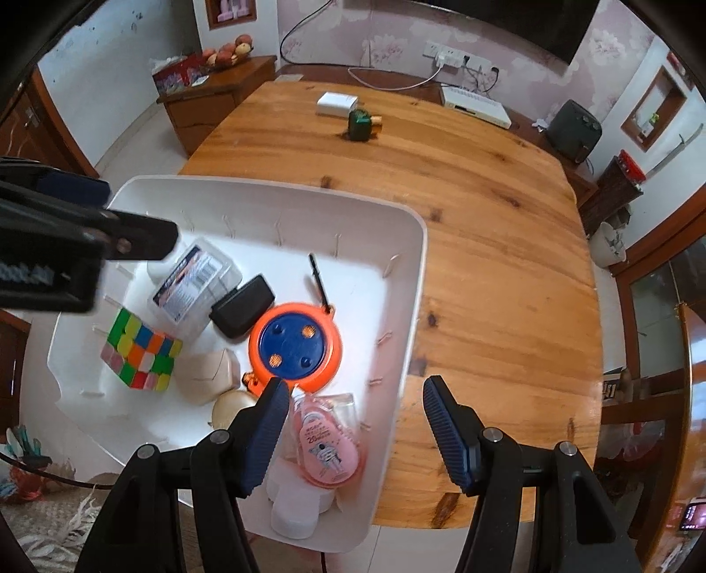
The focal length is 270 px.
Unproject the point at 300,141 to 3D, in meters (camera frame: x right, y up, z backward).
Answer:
(-0.080, 0.242, -0.325)

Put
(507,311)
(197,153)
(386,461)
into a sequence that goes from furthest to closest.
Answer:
(197,153) → (507,311) → (386,461)

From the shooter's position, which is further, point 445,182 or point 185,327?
point 445,182

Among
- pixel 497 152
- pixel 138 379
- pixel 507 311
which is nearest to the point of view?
pixel 138 379

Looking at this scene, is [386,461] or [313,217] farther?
[313,217]

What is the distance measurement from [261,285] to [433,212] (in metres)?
0.21

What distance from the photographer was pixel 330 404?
187 millimetres

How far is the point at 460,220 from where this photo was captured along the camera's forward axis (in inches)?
11.78

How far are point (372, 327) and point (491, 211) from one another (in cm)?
22.8

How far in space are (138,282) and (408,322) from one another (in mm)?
295

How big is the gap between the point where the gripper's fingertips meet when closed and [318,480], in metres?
0.09

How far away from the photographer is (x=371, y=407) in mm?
204

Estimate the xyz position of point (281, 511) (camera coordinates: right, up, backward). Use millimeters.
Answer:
(-45, -119, -125)

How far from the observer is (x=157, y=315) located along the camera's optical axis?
0.20 m

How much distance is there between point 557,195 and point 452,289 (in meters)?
0.32

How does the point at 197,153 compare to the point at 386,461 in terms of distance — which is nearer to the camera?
the point at 386,461

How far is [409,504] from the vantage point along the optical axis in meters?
0.20

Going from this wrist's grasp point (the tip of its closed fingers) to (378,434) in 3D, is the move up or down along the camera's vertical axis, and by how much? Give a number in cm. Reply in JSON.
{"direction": "down", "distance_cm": 4.2}

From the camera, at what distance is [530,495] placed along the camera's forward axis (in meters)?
0.20

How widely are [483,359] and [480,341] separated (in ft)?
0.06

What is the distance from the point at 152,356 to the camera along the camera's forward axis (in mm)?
179

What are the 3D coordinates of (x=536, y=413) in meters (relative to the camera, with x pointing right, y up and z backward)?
(0.193, -0.109, -0.231)

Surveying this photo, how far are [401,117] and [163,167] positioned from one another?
59.99 inches

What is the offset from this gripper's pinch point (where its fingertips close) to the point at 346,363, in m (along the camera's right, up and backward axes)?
(-0.011, -0.008, -0.105)

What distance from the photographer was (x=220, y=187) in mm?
195

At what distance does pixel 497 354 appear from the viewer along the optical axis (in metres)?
0.25

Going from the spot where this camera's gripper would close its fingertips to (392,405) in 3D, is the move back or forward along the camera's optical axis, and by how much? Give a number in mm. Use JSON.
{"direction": "forward", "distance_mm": 22}
